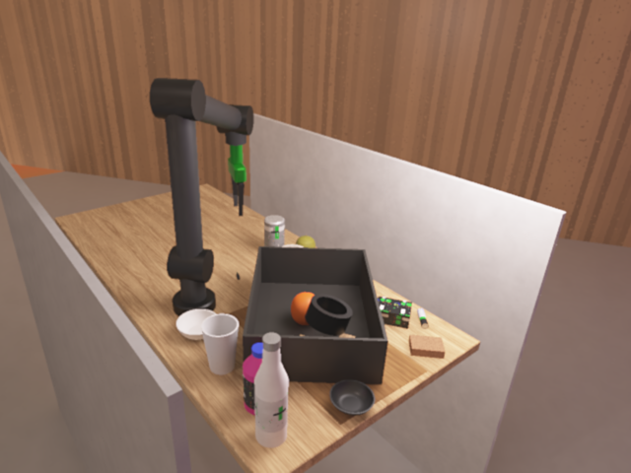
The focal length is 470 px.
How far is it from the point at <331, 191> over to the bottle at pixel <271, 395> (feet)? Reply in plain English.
Just about 4 feet.
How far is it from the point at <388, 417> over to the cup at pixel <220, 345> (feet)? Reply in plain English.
Just about 4 feet.
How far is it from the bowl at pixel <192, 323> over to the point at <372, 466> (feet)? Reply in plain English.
Just about 4 feet.
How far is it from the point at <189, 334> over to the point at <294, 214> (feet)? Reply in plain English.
Just about 3 feet.
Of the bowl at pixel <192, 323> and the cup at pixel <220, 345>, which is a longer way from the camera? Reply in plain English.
The bowl is deeper.
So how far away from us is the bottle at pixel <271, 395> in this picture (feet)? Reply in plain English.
Roughly 3 feet.
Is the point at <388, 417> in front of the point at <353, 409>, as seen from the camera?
no
